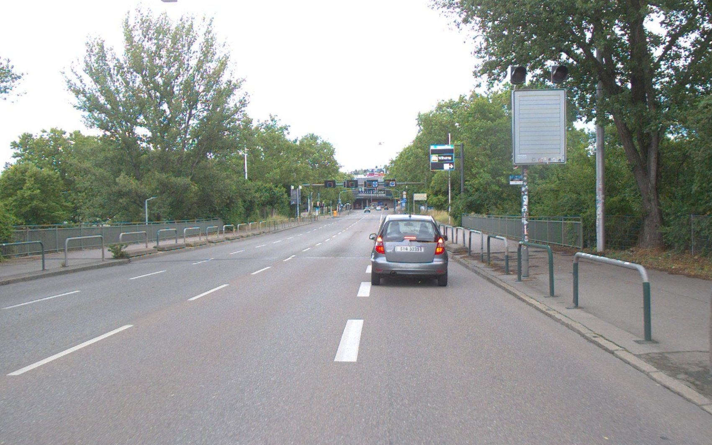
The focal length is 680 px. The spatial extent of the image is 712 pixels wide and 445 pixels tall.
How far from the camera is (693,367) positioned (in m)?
6.61

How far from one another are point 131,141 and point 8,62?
27.5 m

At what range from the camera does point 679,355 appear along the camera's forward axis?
7168 millimetres

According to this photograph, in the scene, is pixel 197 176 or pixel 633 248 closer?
pixel 633 248

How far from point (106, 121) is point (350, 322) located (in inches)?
1893

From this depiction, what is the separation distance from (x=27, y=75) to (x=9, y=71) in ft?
2.50

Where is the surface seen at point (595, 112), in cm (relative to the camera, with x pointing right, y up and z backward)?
(666, 291, -1871)

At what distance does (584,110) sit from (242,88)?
138 feet

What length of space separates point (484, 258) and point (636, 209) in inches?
237

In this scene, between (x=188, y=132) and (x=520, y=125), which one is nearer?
(x=520, y=125)

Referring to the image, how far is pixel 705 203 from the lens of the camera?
720 inches

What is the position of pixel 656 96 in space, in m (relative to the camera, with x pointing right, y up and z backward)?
(8.78, 3.51, -19.55)

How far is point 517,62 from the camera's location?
22.5 m

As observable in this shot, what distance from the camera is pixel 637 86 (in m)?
21.5

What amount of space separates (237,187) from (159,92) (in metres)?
10.3

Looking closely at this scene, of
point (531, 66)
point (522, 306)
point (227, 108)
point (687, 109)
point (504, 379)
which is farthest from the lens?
point (227, 108)

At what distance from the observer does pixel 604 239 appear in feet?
79.1

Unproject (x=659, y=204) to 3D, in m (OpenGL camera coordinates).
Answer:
(9.26, 0.53, -20.45)

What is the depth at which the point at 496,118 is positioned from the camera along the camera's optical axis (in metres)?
60.0

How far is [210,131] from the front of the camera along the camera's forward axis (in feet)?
184

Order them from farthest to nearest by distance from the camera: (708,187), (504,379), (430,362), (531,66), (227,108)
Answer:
(227,108) > (531,66) > (708,187) > (430,362) > (504,379)

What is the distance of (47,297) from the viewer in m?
13.8

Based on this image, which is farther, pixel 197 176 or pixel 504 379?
pixel 197 176
